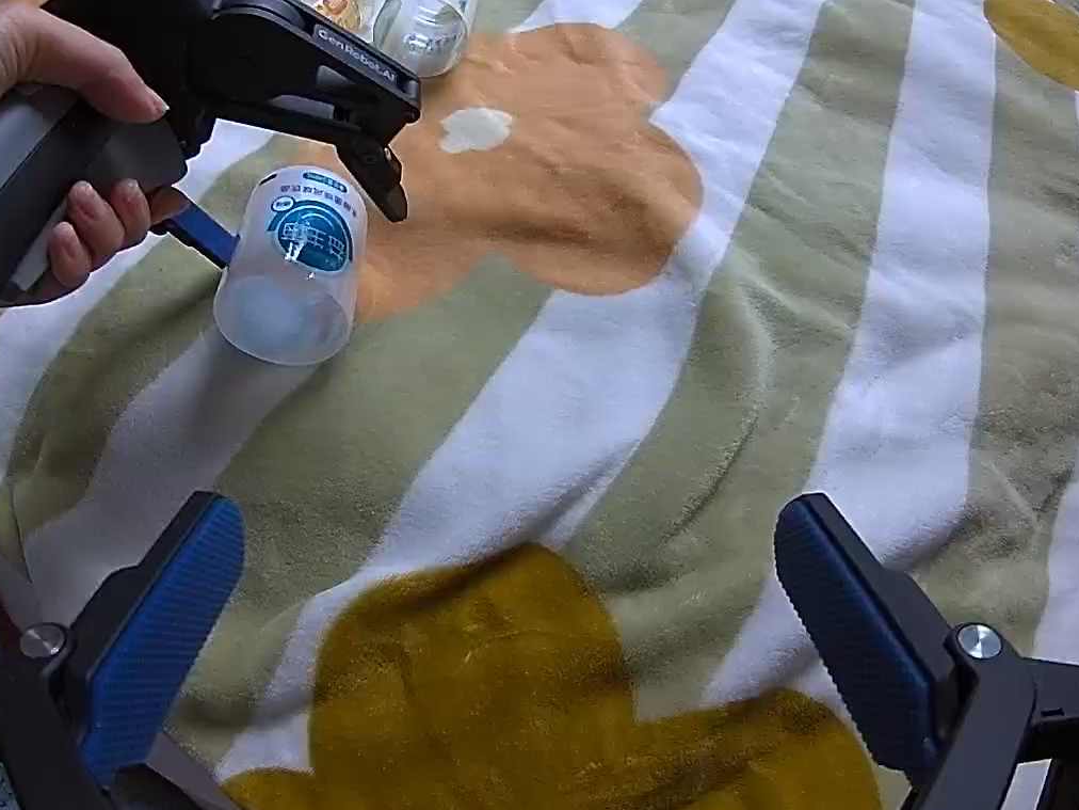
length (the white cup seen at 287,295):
91 mm.
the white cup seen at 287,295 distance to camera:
262 mm.
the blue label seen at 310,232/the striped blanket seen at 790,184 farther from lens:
The striped blanket.
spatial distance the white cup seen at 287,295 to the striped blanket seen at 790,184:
264 mm.
